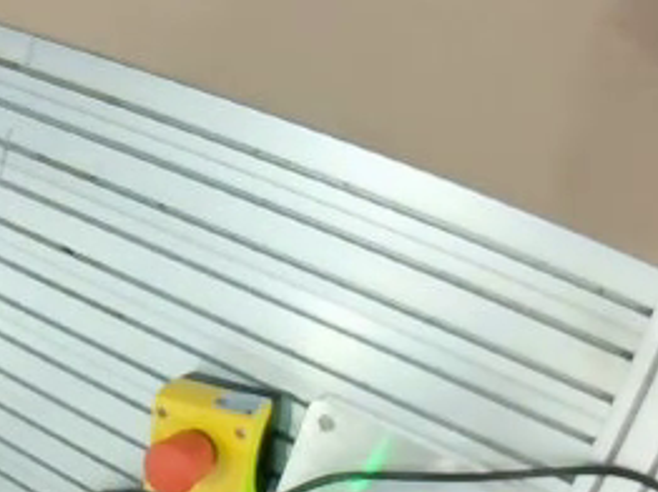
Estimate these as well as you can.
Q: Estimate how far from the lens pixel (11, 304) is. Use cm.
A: 68.7cm.
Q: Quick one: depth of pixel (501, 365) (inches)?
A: 22.7in.
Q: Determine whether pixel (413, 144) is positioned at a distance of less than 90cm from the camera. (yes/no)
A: Yes.
